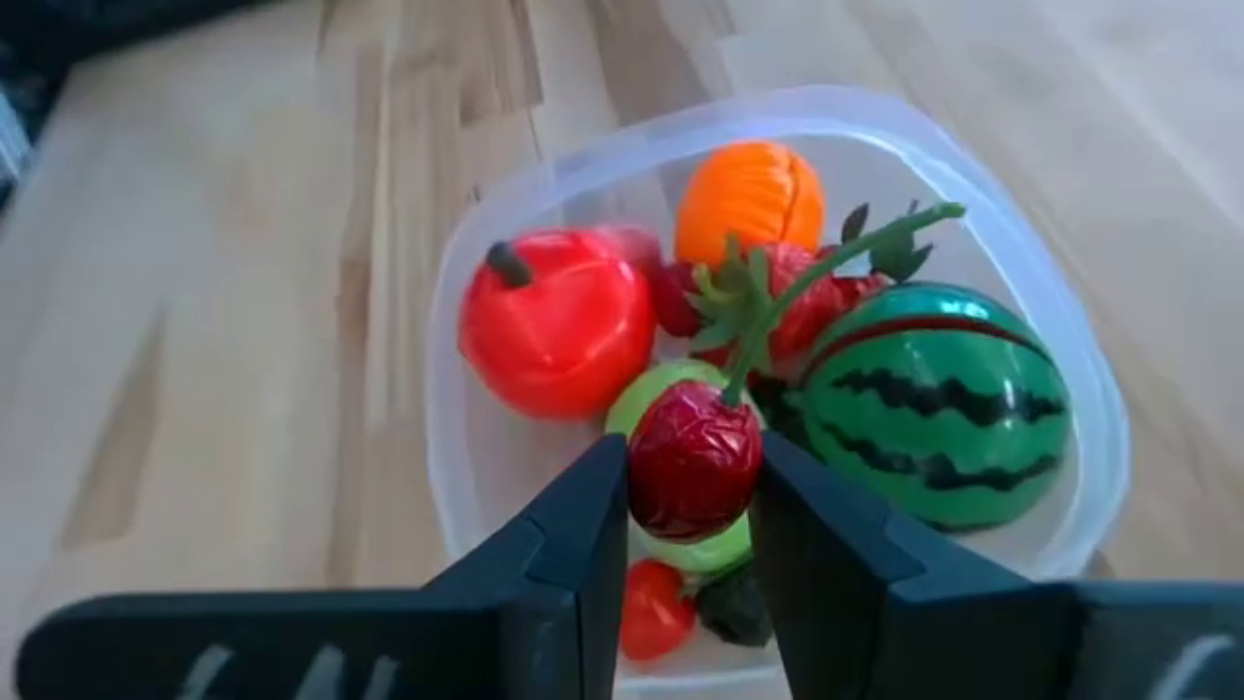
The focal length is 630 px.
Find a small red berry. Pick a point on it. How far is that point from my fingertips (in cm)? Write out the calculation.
Where the fingertips would meet: pixel (693, 460), depth ≈ 10.9 cm
Small red berry: pixel (654, 607), depth ≈ 16.1 cm
Ahead = object depth − fingertip depth = 16.1 − 10.9 = 5.2 cm
Right of the fingertips ≈ -0.5 cm
Down from the fingertips ≈ 4.7 cm
Total distance = √(ahead² + right² + down²) = √(5.2² + (-0.5)² + 4.7²) = 7.0 cm
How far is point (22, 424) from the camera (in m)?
0.272
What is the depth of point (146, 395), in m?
0.266
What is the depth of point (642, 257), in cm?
19.5
